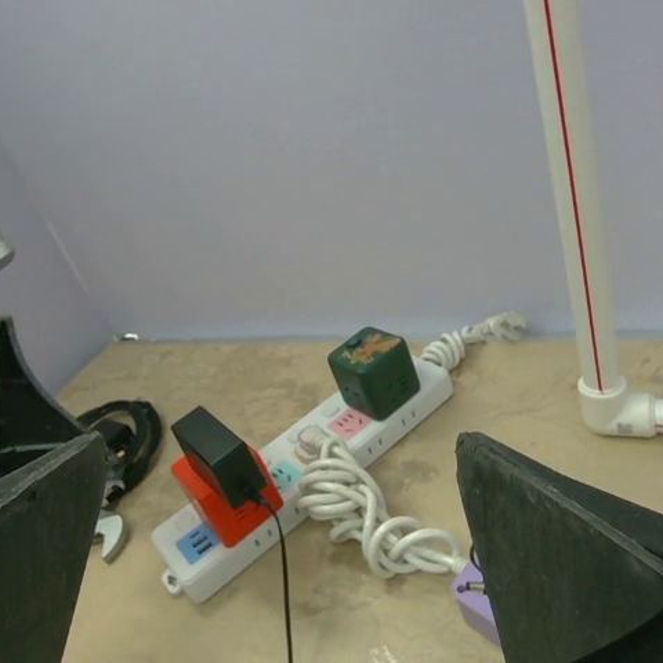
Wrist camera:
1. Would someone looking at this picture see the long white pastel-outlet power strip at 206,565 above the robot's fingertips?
no
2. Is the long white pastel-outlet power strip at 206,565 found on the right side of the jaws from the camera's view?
no
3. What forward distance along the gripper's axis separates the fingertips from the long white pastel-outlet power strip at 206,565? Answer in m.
roughly 0.112 m
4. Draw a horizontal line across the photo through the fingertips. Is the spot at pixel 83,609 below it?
yes
